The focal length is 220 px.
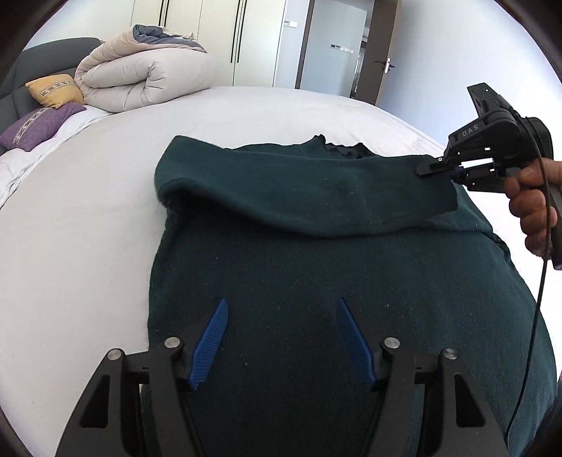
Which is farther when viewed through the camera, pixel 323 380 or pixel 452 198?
pixel 452 198

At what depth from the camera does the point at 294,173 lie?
21.5cm

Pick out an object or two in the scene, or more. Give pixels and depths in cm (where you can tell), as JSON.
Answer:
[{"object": "rolled beige duvet", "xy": [141, 77]}, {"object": "yellow pillow", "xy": [54, 90]}, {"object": "dark green knit sweater", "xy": [316, 267], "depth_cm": 15.2}, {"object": "white bed", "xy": [88, 218]}, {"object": "purple pillow", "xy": [39, 123]}]

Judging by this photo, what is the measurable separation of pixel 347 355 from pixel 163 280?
129 mm

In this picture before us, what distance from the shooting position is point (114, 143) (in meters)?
0.32

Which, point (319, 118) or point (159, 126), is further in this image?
point (319, 118)

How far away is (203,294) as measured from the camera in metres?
0.13

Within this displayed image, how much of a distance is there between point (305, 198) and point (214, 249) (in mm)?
92

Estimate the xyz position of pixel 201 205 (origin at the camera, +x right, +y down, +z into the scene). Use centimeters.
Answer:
(-6.9, -3.1, 18.1)

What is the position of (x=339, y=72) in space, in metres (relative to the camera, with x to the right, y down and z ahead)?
(0.900, -2.465, 2.350)

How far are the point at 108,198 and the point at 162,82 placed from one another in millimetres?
717

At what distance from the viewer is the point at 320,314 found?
12.7 cm

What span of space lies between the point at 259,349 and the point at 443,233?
23.1 centimetres

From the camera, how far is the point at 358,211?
0.608ft

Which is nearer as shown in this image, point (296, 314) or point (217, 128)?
point (296, 314)

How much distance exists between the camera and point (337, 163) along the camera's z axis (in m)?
0.23

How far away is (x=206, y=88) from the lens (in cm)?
91.8

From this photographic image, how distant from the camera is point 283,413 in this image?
0.08m
